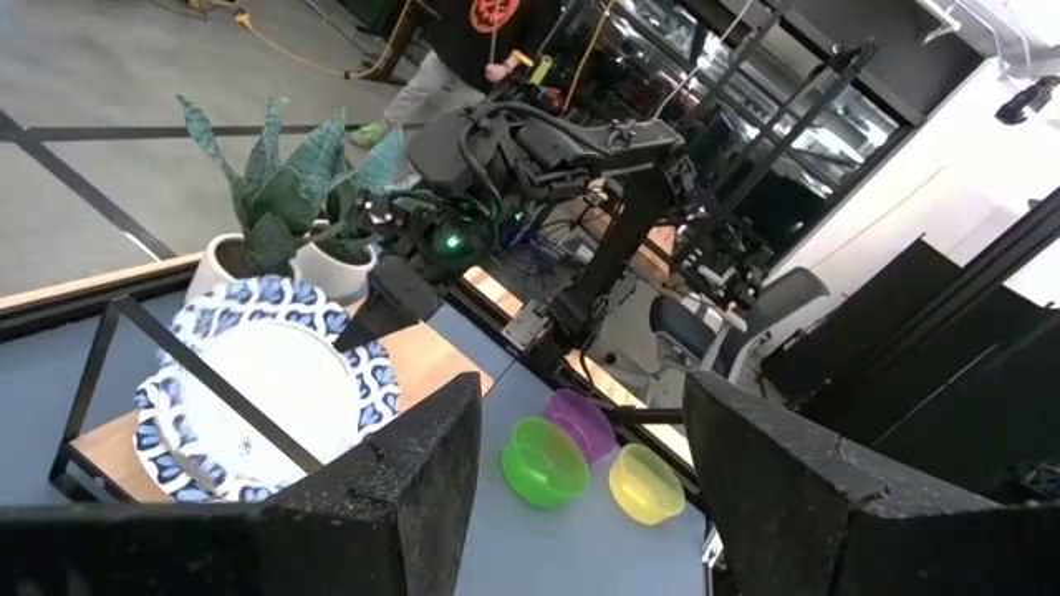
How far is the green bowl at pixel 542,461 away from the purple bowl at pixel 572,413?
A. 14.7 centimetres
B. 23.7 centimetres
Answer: A. 14.7 centimetres
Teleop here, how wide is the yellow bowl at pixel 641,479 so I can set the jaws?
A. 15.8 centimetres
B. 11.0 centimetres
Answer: B. 11.0 centimetres
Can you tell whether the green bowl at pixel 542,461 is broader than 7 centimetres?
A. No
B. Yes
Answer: B. Yes
